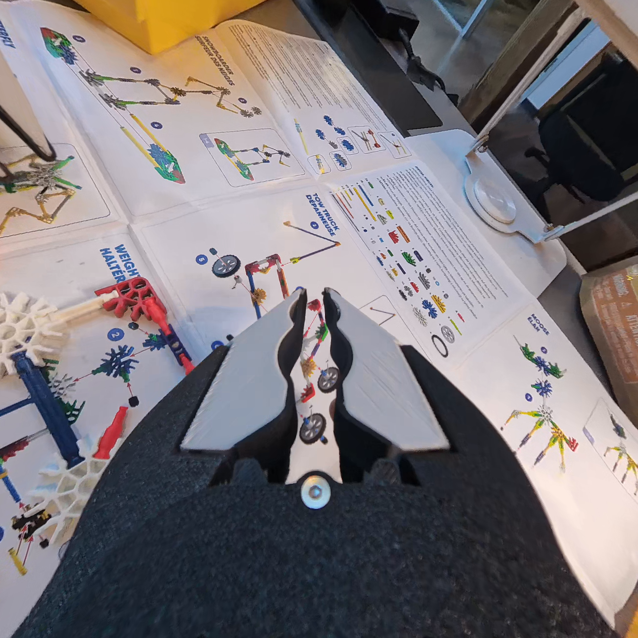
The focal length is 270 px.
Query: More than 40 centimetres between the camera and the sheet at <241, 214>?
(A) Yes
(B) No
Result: (B) No
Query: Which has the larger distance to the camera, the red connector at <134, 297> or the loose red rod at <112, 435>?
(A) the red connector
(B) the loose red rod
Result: (A) the red connector
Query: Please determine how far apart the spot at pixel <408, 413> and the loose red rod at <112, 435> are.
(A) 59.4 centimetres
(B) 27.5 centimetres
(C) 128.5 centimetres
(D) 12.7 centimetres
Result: (D) 12.7 centimetres
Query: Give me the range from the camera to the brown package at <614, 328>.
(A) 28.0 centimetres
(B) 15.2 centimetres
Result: (A) 28.0 centimetres
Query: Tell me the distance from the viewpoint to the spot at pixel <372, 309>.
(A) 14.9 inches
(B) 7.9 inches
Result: (B) 7.9 inches
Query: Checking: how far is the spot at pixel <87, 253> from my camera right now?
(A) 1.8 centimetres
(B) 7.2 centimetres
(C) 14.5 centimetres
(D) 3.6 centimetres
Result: (C) 14.5 centimetres
